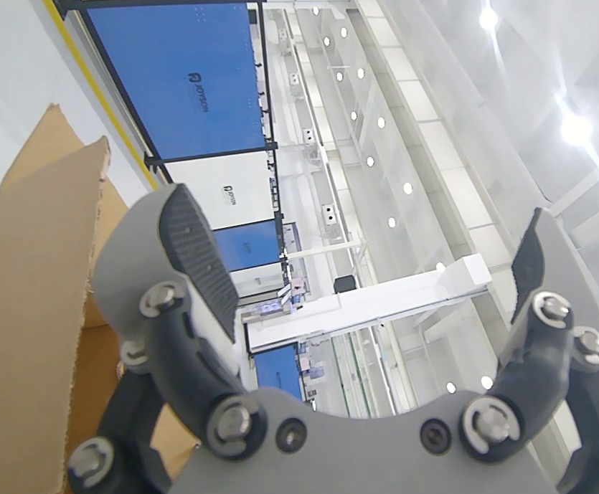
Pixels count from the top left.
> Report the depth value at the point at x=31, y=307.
The point at x=31, y=307 sits about 22.7 centimetres away.
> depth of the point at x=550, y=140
That's 410.8 centimetres.
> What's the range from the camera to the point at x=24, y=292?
Its depth is about 23.5 centimetres.
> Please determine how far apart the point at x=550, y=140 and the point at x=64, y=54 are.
That's roughly 528.7 centimetres.
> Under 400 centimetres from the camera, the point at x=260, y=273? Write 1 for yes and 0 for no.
0
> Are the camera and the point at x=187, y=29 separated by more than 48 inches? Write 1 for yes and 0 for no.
1
